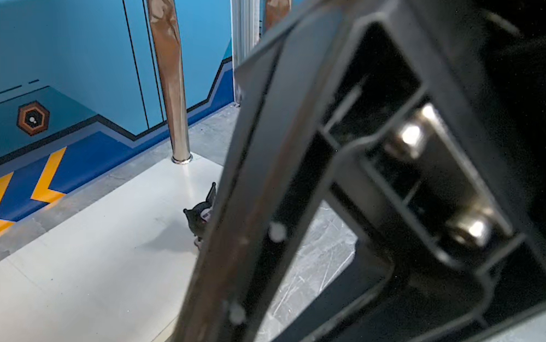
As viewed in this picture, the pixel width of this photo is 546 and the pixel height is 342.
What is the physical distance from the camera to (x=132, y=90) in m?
0.661

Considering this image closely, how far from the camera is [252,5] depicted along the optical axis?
796 mm

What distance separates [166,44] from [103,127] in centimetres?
24.8

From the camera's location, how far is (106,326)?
0.325 m

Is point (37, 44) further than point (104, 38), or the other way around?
point (104, 38)

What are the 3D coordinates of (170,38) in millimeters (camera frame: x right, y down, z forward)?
(-122, -144, 455)

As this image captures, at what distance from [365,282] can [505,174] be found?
0.130 ft

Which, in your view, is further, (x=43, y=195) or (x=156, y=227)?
(x=43, y=195)

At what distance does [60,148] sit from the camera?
1.898ft

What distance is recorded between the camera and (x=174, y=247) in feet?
1.335

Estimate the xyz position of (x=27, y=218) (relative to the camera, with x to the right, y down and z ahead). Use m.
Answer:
(-0.369, 0.068, 0.543)

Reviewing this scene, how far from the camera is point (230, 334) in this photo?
0.061 metres

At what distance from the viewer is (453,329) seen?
68mm

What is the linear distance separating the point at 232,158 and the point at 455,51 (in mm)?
43

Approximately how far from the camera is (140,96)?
0.681 metres

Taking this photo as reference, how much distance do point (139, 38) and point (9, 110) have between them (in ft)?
0.762

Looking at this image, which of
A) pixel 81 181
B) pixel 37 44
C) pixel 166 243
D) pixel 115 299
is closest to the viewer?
pixel 115 299

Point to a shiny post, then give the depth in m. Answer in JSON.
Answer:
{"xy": [166, 58], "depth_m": 0.470}
